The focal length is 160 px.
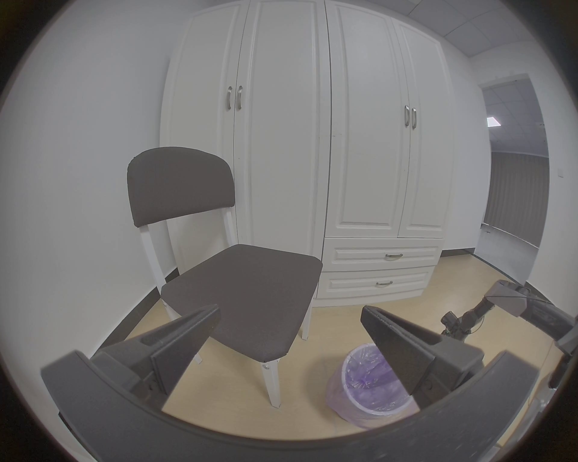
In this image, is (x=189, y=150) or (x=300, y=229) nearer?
(x=189, y=150)

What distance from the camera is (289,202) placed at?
657mm

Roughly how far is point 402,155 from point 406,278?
2.317 feet

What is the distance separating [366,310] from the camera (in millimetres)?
86

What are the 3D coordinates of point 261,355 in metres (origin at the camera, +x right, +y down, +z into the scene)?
(-0.045, 0.202, 0.213)

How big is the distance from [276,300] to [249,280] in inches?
4.14

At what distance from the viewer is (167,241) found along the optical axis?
2.871 ft

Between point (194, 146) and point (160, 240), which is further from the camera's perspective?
point (160, 240)

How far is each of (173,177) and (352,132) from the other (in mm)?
674

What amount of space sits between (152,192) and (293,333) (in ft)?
1.49

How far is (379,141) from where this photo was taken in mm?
565

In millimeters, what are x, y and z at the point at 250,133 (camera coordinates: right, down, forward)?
(-157, -402, 562)

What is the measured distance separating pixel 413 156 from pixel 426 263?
637 mm

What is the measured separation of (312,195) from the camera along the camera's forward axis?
648 mm

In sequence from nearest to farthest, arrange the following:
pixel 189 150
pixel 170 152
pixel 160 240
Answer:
pixel 170 152 → pixel 189 150 → pixel 160 240

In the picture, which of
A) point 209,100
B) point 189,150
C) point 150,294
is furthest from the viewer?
point 150,294

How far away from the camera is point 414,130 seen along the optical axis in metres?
0.53

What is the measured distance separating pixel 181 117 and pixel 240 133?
1.039 ft

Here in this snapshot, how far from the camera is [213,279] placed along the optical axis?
1.287 ft

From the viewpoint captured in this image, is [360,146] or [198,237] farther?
[198,237]

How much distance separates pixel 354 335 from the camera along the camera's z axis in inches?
25.93

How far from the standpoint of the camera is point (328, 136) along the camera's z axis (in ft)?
1.86

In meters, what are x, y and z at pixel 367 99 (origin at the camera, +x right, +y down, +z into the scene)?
(0.342, -0.577, 0.502)
